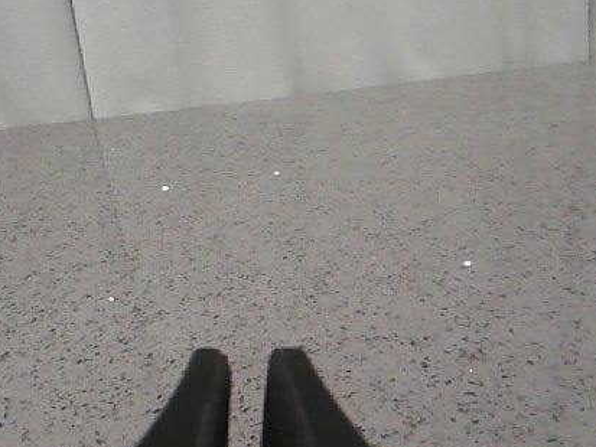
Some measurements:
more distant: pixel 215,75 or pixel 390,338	pixel 215,75
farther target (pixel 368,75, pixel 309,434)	pixel 368,75
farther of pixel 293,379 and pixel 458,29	pixel 458,29
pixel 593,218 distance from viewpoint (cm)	36.1
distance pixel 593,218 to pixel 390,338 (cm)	14.1
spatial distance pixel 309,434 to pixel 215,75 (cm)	54.8
